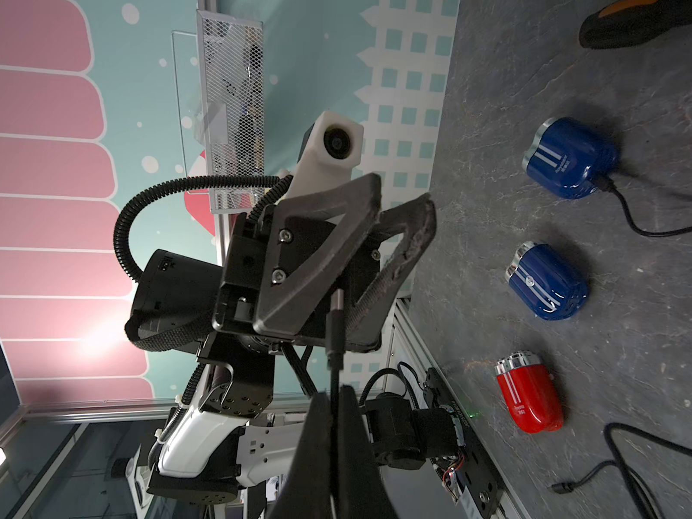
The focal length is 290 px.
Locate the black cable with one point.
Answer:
(334,358)

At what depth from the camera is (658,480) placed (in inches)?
9.04

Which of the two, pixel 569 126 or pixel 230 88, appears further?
pixel 230 88

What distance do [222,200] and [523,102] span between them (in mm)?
427

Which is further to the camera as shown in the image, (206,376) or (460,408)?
(460,408)

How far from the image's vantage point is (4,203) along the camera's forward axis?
0.541m

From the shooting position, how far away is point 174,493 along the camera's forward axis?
353 mm

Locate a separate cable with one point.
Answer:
(649, 232)

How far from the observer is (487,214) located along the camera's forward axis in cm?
41.5

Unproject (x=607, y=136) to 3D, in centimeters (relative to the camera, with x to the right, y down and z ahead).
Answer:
(22.4, -9.9, 26.1)

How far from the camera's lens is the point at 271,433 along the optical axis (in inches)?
16.81

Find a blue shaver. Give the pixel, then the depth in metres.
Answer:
(570, 160), 0.260 metres

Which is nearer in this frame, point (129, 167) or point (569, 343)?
point (569, 343)

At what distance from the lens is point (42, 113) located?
49.8 cm

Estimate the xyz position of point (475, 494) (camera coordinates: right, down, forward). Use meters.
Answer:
(0.180, 0.308, 0.428)

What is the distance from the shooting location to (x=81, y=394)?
72.2 cm

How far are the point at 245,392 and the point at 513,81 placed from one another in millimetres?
444

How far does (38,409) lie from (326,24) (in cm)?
108.5

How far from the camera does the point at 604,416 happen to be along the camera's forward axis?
0.265 m

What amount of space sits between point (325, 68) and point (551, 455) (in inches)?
24.84
